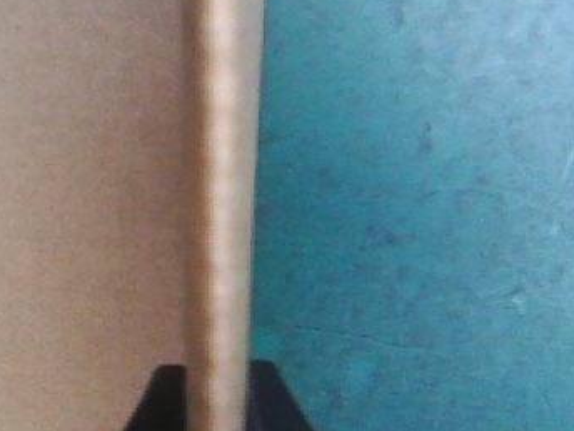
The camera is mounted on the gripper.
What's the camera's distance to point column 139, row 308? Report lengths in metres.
I'd say 0.174 metres.
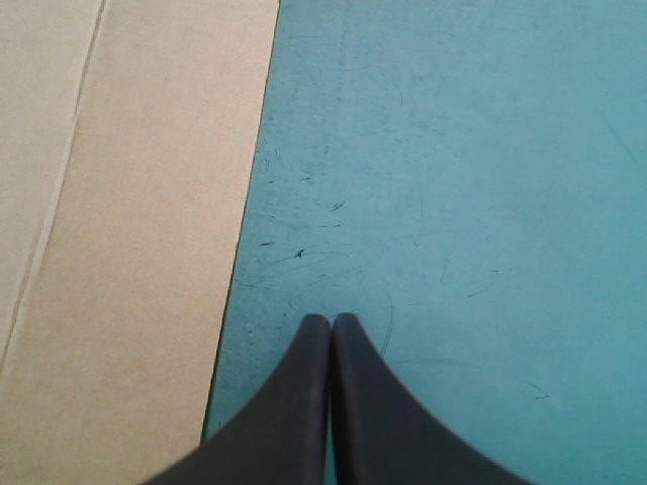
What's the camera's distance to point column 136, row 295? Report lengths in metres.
I'd say 0.254 metres.
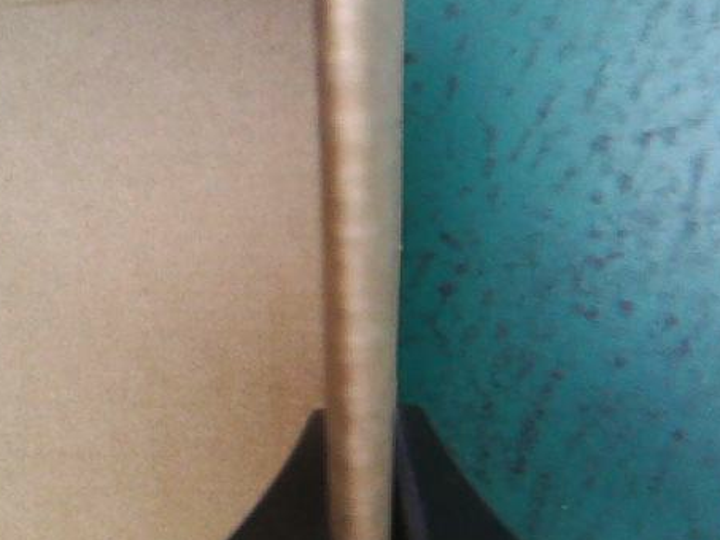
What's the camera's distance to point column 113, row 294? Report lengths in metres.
I'd say 0.173 metres.
